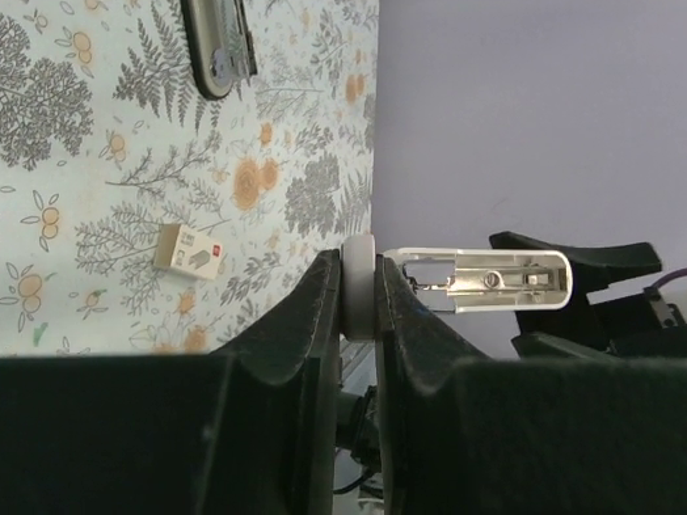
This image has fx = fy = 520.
**Question:** What's the actual width across the small white box? No need to be exact.
**Answer:** About 3 cm across.

**Question:** What's the camera's distance to the small white box? No need to be exact.
**Answer:** Approximately 35 cm.

